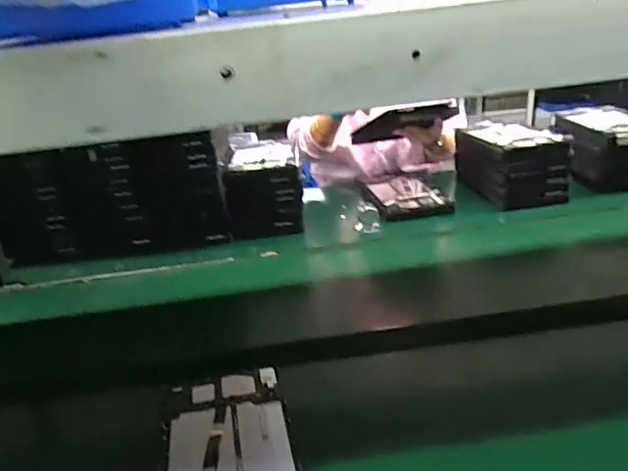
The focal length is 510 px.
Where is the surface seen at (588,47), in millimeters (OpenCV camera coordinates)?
(161, -111, 311)

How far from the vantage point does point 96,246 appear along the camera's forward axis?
3.399ft

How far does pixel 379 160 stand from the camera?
1.345 m

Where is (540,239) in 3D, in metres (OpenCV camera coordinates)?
(0.463, 0.009, 1.076)

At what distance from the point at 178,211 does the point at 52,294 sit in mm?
298

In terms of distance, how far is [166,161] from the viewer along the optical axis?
990 mm

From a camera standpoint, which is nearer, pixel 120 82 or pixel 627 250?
pixel 120 82

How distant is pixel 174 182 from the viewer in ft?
3.334

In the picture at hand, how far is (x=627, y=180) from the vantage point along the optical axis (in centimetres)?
117.4

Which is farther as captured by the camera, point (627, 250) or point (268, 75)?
point (627, 250)

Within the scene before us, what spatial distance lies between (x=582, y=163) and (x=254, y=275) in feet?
2.471

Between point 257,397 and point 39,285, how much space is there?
607mm

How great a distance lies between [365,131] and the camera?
1266mm

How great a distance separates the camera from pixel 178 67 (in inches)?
10.19

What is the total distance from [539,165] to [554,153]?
40 mm

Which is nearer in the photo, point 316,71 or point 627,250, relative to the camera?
point 316,71

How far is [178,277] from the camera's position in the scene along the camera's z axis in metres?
0.977

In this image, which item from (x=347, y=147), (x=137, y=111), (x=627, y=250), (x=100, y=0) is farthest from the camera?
(x=347, y=147)

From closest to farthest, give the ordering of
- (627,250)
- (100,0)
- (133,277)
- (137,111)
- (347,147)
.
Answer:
1. (100,0)
2. (137,111)
3. (133,277)
4. (627,250)
5. (347,147)

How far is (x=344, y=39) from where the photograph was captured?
27.2 centimetres

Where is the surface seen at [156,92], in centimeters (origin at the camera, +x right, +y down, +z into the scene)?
(-8.4, -7.6, 26.3)

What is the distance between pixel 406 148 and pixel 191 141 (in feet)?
2.036

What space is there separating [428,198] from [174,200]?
0.562 m
